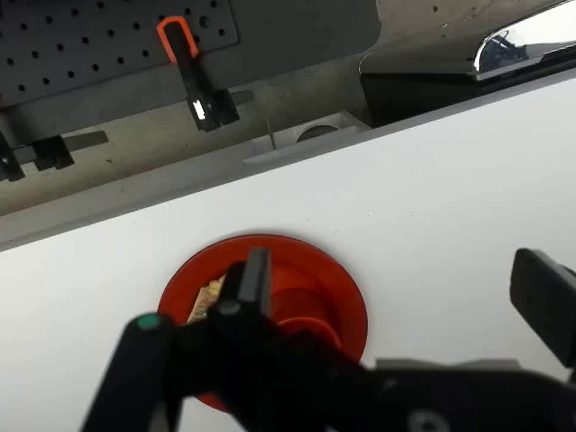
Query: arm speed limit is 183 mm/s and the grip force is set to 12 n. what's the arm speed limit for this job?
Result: 183 mm/s
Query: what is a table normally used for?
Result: putting things on
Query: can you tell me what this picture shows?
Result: a dark robot gripper reaches over a red plate with a red cup on it, on a white table beside a black perforated panel.
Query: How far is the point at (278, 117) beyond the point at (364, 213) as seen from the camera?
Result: 803 mm.
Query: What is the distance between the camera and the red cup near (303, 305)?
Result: 506 mm.
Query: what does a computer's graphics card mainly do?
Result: renders images for the display
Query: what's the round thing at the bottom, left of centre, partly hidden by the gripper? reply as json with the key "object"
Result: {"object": "red plate"}
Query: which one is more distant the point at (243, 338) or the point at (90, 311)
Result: The point at (90, 311).
